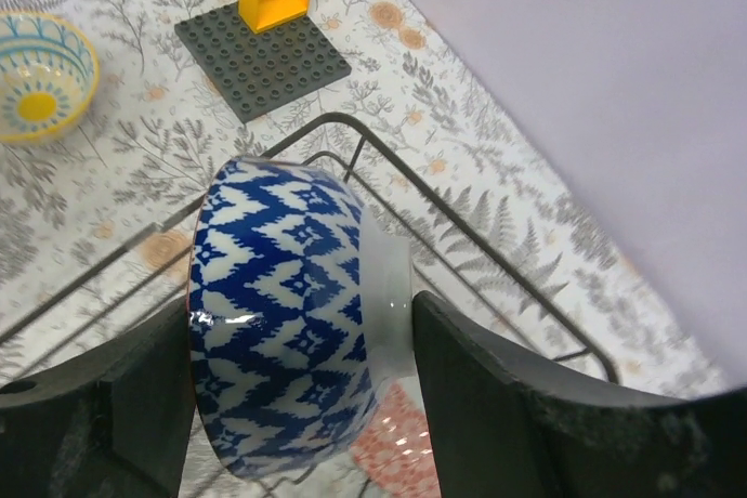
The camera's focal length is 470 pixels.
Under 0.1 meters from my fingertips to the pink bowl at x=395, y=444?
no

Compute the lateral displacement of the blue bowl at x=282, y=336 from the center of the fingertips.
left by 0.007 meters

